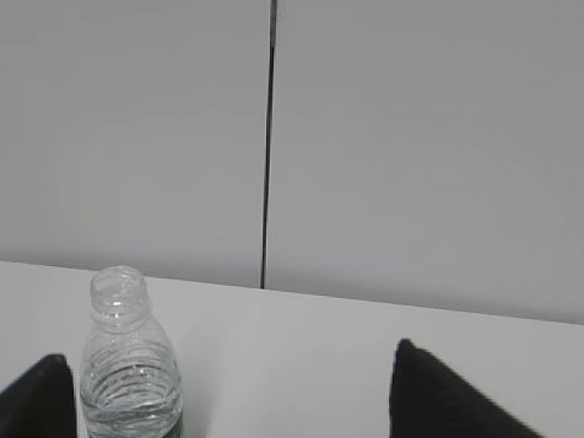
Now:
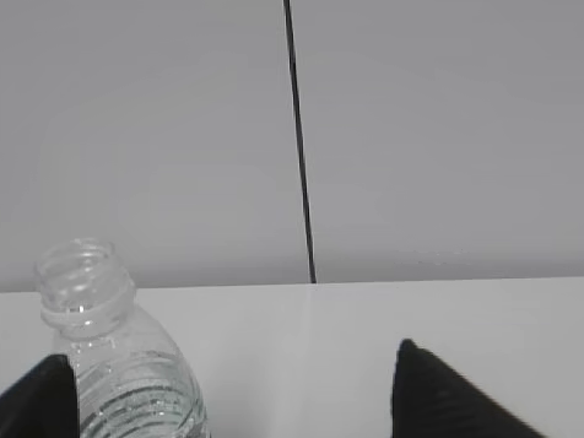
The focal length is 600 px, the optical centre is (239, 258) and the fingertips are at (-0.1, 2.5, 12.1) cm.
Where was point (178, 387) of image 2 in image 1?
[167, 369]
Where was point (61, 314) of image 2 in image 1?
[103, 316]
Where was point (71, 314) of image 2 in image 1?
[109, 318]
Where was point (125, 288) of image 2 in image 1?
[147, 304]
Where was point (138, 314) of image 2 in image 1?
[150, 319]
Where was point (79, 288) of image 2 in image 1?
[117, 303]
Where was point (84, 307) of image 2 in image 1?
[118, 314]
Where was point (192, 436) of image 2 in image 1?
[173, 402]
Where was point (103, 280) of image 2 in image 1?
[134, 299]
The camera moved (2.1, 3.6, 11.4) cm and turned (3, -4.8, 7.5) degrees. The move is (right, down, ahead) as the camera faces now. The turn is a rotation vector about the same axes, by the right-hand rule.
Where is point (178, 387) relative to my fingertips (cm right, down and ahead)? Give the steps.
Match in image 1: (167, 369)
Lens distortion: small
With the camera's turn undone = (167, 369) rotated by (-3, 4.8, -7.5) degrees = (234, 406)
Shift in x = 234 - 178 = 56 px
Pixels from centre = 234 - 239 = -5 px
Depth = (focal length * move right - pixels from centre * move ahead) / shift = (600 * 2.1 - (-5) * 11.4) / 56 = (1260 - (-57)) / 56 = 1317 / 56 = 23.5 cm
Right of the camera = (x - centre x) * depth / focal length = (178 - 239) * 23.5 / 600 = -2.4 cm
Down from the camera = (y - centre y) * depth / focal length = (387 - 258) * 23.5 / 600 = 5.1 cm
From the fingertips = (right, down, depth) - fingertips = (-2.4, 5.1, 23.5) - (-0.1, 2.5, 12.1) = (-2.3, 2.6, 11.4) cm
Between the fingers? no
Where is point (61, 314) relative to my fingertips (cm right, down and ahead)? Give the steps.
Match in image 1: (103, 316)
Lens distortion: small
With the camera's turn undone = (103, 316) rotated by (-3, 4.8, -7.5) degrees = (165, 361)
Shift in x = 165 - 61 = 104 px
Pixels from centre = 165 - 239 = -74 px
Depth = (focal length * move right - pixels from centre * move ahead) / shift = (600 * 2.1 - (-74) * 11.4) / 104 = (1260 - (-843.6)) / 104 = 2103.6 / 104 = 20.2 cm
Right of the camera = (x - centre x) * depth / focal length = (61 - 239) * 20.2 / 600 = -6.0 cm
Down from the camera = (y - centre y) * depth / focal length = (314 - 258) * 20.2 / 600 = 1.9 cm
From the fingertips = (right, down, depth) - fingertips = (-6.0, 1.9, 20.2) - (-0.1, 2.5, 12.1) = (-5.9, -0.6, 8.1) cm
Between the fingers? no
